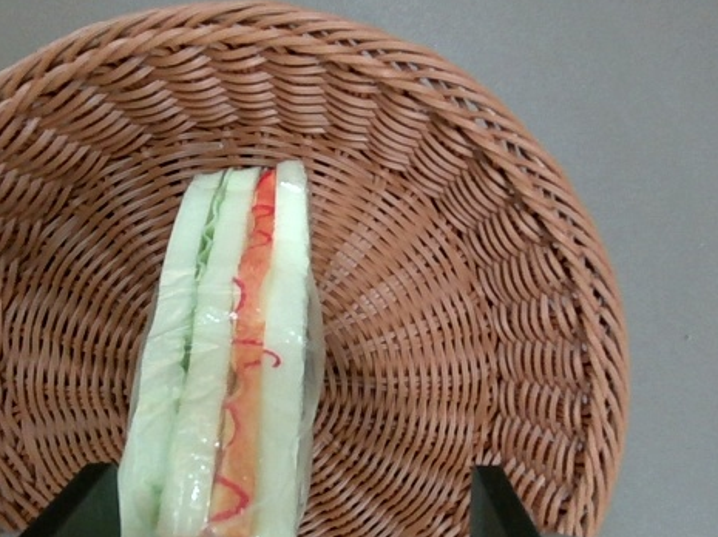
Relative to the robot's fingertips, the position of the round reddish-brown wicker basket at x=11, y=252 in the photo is higher.
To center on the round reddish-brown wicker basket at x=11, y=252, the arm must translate left.
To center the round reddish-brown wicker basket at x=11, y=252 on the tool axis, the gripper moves 12.5 centimetres to the left and 5.0 centimetres up.
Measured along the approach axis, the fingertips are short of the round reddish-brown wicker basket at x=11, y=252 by 9.5 centimetres.
